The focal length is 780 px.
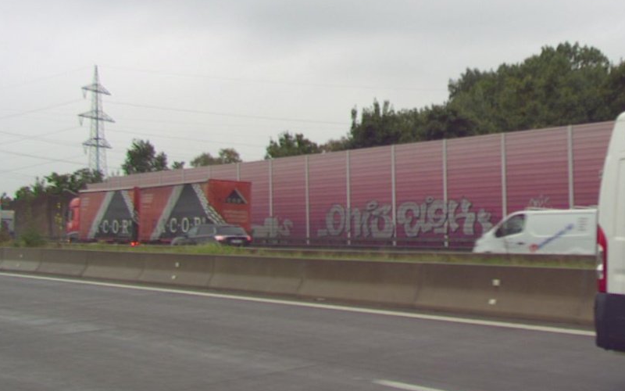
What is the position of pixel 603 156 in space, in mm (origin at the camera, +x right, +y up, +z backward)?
(2548, 339, -6563)

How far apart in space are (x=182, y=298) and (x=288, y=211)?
3407cm

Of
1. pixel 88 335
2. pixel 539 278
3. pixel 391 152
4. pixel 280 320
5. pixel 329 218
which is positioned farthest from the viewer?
pixel 329 218

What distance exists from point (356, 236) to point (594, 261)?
40021 millimetres

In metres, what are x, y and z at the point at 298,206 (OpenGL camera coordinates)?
(-0.81, -0.69, -51.14)

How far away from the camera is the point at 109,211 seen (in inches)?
2027

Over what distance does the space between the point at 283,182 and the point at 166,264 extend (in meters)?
31.2

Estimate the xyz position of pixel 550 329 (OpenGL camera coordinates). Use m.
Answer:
(2.17, -1.20, -6.88)

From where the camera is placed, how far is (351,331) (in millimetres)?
11376

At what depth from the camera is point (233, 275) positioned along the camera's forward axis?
1889cm

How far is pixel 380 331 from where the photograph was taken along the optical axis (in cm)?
1127

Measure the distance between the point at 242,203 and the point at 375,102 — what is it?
641 inches

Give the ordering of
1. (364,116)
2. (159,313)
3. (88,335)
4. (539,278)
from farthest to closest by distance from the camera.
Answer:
1. (364,116)
2. (159,313)
3. (88,335)
4. (539,278)

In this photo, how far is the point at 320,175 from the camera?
4938cm

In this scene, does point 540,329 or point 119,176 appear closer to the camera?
point 540,329

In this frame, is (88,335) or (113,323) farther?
(113,323)

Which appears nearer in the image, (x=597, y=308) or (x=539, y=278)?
(x=597, y=308)

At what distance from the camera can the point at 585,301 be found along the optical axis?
21.7ft

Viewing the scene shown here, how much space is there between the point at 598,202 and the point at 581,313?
0.99 m

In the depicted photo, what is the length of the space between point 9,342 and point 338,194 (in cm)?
3686

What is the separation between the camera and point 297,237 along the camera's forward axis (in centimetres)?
5116

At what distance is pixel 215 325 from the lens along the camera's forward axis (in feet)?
41.1

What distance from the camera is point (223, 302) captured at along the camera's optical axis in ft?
54.7
